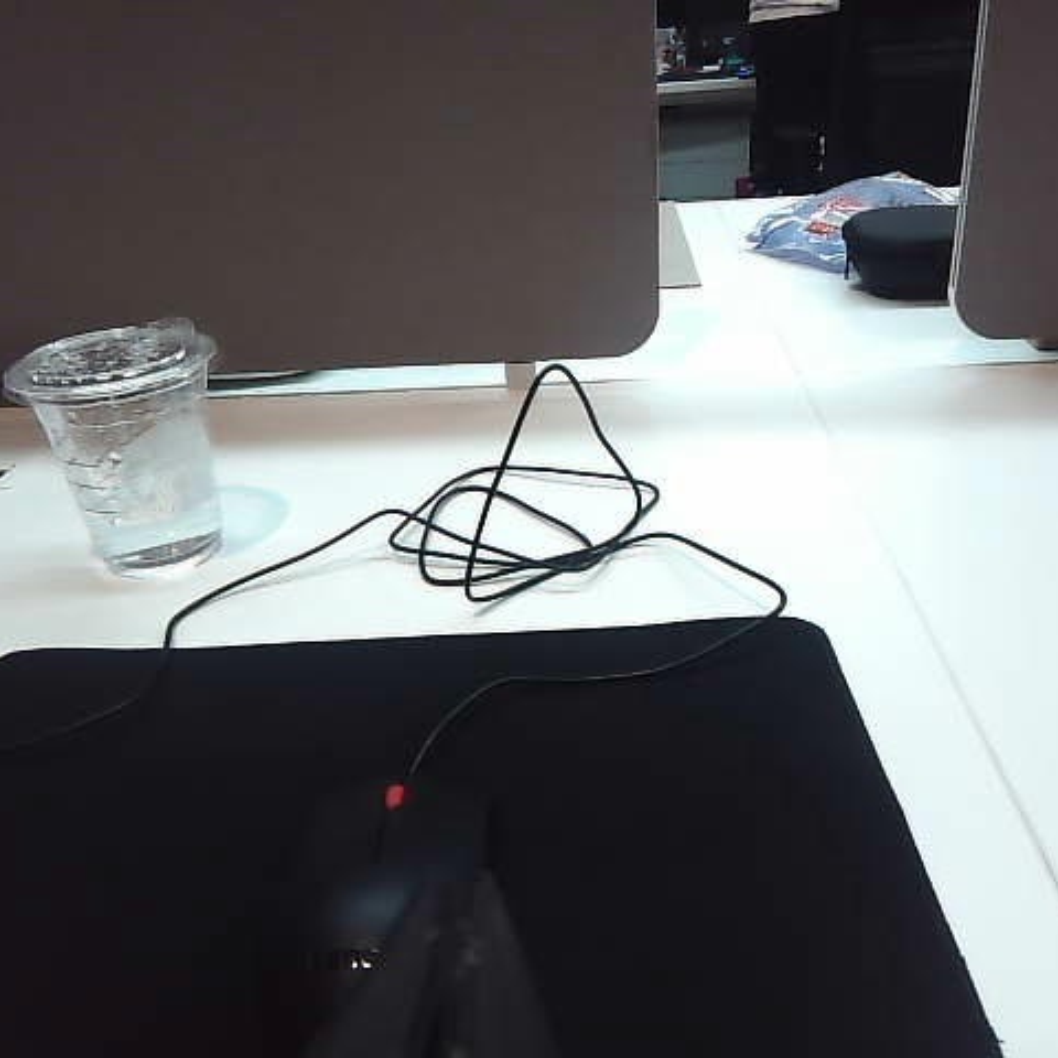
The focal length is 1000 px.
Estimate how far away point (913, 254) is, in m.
0.851
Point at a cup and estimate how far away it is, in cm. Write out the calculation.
Location: (128, 448)
Edges: (103, 332), (144, 575)
Span in pixels = sqrt((144 - 103)**2 + (575 - 332)**2) = 246 px
True span ~ 12.3 cm
Distance from the camera = focal length * true span / span in pixels = 1000 * 12.3 / 246 = 50.0 cm
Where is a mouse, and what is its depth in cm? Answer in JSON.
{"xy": [393, 847], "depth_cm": 28.6}
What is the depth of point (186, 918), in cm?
30.0
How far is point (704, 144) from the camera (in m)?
3.616
